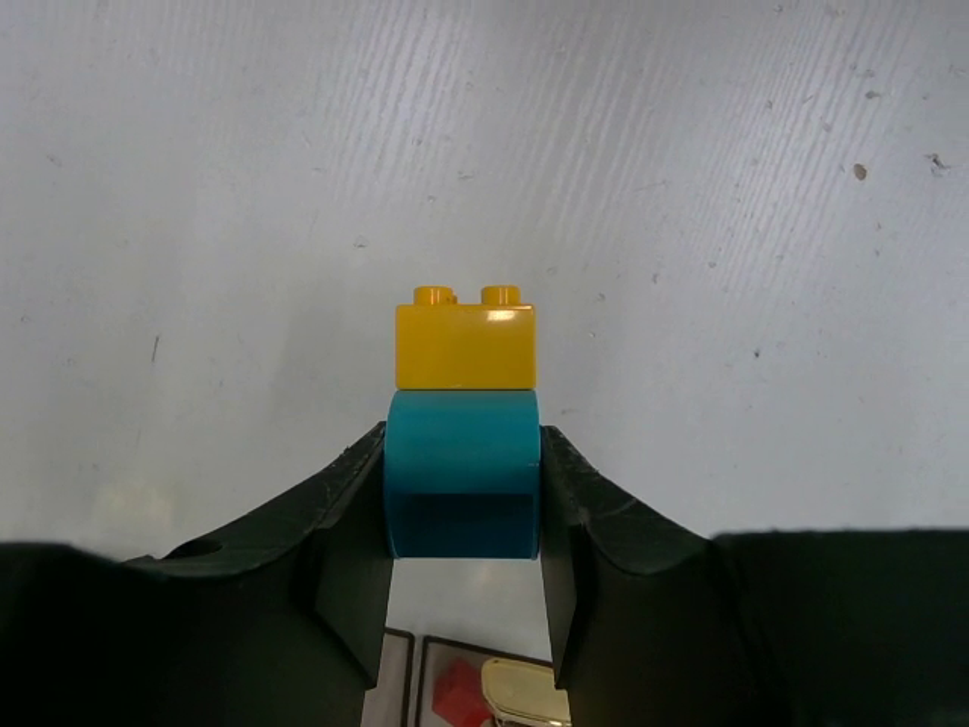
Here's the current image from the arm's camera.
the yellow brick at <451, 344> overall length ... 3 centimetres.
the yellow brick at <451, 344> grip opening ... 2 centimetres.
